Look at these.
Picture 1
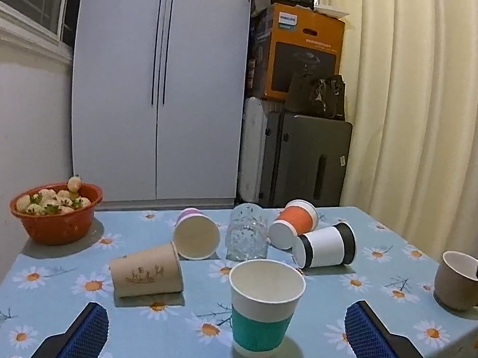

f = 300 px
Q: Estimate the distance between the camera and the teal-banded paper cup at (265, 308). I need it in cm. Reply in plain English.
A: Close to 25.5 centimeters.
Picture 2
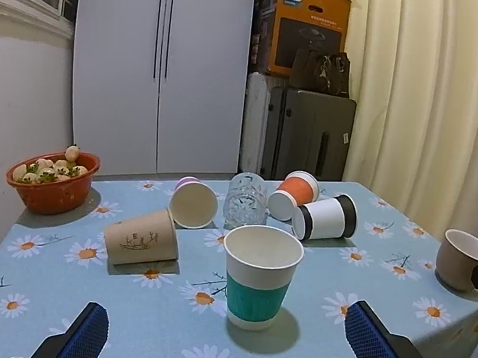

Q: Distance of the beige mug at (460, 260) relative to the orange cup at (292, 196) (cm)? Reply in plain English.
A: Approximately 30.2 centimeters.
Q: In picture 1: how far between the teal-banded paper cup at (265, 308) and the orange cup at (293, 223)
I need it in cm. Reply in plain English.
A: 28.7 centimeters
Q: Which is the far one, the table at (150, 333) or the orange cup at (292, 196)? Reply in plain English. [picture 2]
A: The farther one is the orange cup.
